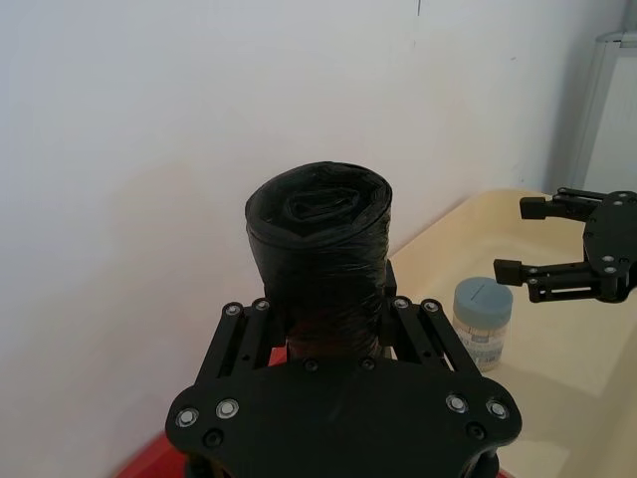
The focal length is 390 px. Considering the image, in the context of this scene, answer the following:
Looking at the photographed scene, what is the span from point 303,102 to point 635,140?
66.5 centimetres

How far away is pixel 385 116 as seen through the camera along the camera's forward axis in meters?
0.340

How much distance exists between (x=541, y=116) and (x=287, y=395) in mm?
645

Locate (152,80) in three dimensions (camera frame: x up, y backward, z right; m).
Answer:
(0.083, -0.201, -0.085)

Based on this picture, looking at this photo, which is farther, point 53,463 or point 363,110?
point 363,110

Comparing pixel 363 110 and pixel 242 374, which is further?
pixel 363 110

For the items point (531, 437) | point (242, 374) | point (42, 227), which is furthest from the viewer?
point (531, 437)

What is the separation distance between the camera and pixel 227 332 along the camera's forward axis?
0.140 m

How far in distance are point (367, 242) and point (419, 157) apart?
30.4cm

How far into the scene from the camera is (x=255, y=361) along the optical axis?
0.127 metres

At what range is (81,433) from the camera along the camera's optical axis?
23.8 cm

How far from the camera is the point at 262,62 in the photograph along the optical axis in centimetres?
23.9

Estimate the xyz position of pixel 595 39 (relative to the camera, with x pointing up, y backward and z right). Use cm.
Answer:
(32.7, -63.1, 45.2)

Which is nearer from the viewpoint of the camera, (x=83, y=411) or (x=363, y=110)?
(x=83, y=411)

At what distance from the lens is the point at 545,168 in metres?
0.693

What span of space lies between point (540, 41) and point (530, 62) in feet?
0.098

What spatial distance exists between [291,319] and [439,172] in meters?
0.352

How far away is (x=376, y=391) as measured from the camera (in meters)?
0.101

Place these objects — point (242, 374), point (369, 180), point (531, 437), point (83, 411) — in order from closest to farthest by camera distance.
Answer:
point (242, 374) < point (369, 180) < point (83, 411) < point (531, 437)

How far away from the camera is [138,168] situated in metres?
0.218

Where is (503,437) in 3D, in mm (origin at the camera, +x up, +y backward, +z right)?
(-46, -90, 43)

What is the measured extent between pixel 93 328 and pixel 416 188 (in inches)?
12.92

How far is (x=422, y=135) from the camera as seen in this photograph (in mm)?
393
